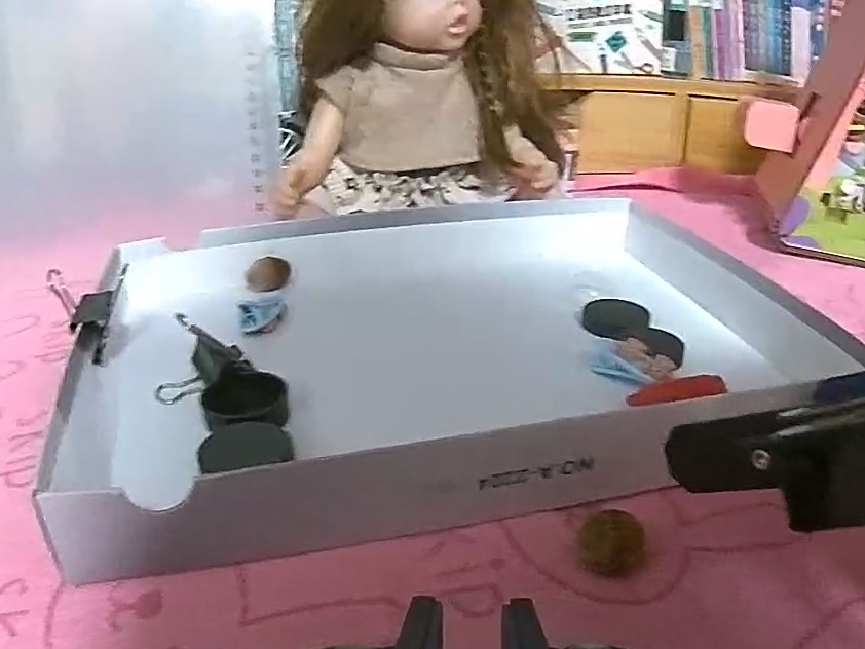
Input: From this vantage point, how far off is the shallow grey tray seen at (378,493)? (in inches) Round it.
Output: approximately 9 in
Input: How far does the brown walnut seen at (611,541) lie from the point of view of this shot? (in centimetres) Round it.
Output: approximately 22 cm
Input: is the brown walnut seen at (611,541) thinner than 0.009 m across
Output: no
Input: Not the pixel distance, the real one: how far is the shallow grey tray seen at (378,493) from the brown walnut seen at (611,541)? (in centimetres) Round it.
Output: approximately 7 cm
